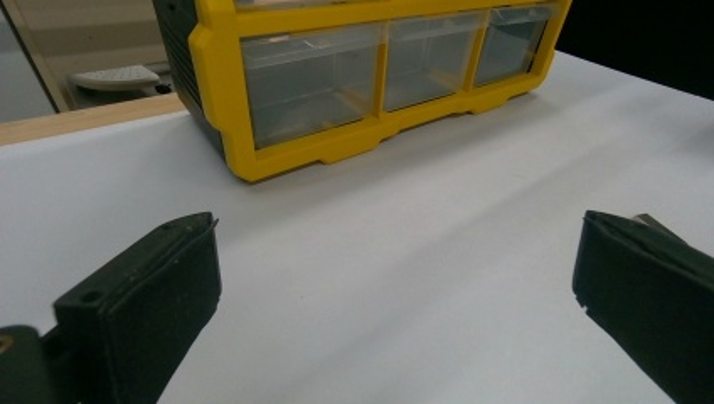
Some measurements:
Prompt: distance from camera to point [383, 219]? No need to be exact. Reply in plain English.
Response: From the lens, point [383, 219] is about 26 cm away.

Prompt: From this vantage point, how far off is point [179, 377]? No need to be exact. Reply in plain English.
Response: The camera sees point [179, 377] at a depth of 17 cm.

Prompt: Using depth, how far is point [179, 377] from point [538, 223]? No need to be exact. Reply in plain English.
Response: The distance from point [179, 377] to point [538, 223] is 25 cm.

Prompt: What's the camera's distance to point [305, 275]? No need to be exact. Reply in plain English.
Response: Point [305, 275] lies at roughly 22 cm from the camera.

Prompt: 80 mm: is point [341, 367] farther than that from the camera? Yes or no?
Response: Yes

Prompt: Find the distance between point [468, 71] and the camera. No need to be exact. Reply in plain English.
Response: Relative to the camera, point [468, 71] sits at a depth of 37 cm.

